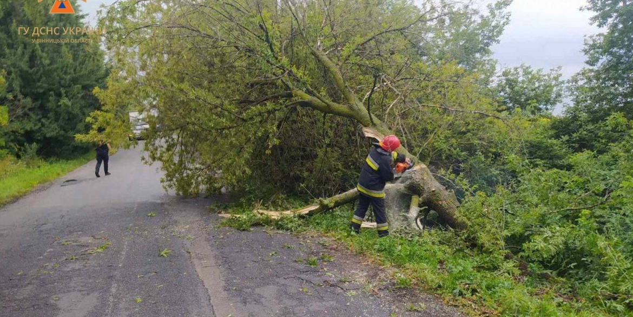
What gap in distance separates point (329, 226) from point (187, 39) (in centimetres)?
487

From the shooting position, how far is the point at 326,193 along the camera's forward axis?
356 inches

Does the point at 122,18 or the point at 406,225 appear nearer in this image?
the point at 406,225

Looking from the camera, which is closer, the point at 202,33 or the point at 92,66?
the point at 202,33

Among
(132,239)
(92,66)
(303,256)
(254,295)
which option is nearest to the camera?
(254,295)

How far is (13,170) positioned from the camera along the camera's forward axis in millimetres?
14102

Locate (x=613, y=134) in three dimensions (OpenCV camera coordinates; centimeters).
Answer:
(653, -52, 962)

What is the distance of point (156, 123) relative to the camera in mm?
9531

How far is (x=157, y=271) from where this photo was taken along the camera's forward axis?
5.23 meters

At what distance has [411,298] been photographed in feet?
14.4

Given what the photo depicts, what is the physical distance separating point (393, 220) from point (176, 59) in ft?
18.8

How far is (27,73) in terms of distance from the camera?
16969 mm

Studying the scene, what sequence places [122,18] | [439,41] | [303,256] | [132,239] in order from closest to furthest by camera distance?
[303,256] → [132,239] → [122,18] → [439,41]

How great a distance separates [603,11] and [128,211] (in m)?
13.9

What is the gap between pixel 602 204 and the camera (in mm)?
5859

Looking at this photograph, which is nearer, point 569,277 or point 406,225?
point 569,277

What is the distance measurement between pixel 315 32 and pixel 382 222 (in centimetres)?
392

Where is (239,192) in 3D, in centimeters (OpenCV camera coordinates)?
(-171, 75, 975)

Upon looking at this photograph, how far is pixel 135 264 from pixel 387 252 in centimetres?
320

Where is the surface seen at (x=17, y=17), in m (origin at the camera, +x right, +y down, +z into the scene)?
(-11.65, -5.47, 17.03)

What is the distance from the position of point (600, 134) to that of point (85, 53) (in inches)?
774

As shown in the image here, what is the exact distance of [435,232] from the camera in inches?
250

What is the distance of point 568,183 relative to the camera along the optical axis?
6383mm
